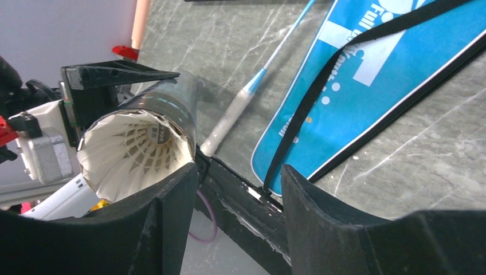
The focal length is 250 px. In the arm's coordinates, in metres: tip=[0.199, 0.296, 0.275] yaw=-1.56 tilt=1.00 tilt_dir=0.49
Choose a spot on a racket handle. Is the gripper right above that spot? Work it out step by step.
Racket handle: at (240, 102)
Spot straight below the gripper: (349, 145)
Gap right in the image ≈ -0.180 m
Gap up in the image ≈ 0.071 m
Image right, in the arm's axes = (cos(yaw), sin(yaw)) = (cos(-1.56), sin(-1.56)) = (0.011, -1.000)
Image up, in the arm's axes = (-sin(yaw), cos(yaw)) = (1.000, 0.011)
Move = gap right · image right + gap up · image up = -0.180 · (0.011, -1.000) + 0.071 · (1.000, 0.011) = (0.069, 0.181) m
Goal = tip + move = (0.199, 0.296) + (0.069, 0.181) = (0.268, 0.477) m
Distance to move = √(0.069² + 0.181²) = 0.194 m
Lined up (within 0.02 m)? 0.194 ≥ 0.02, so no
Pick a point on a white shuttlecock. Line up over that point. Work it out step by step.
White shuttlecock: at (134, 150)
Spot straight below the gripper: (349, 145)
Gap right in the image ≈ -0.064 m
Gap up in the image ≈ 0.010 m, after correcting for the viewing angle (in raw pixels, the point is below the landing spot)
Image right, in the arm's axes = (cos(yaw), sin(yaw)) = (cos(-1.56), sin(-1.56)) = (0.011, -1.000)
Image up, in the arm's axes = (-sin(yaw), cos(yaw)) = (1.000, 0.011)
Move = gap right · image right + gap up · image up = -0.064 · (0.011, -1.000) + 0.010 · (1.000, 0.011) = (0.009, 0.064) m
Goal = tip + move = (0.199, 0.296) + (0.009, 0.064) = (0.208, 0.360) m
Distance to move = √(0.009² + 0.064²) = 0.065 m
Lined up already (within 0.02 m)? 0.065 ≥ 0.02, so no
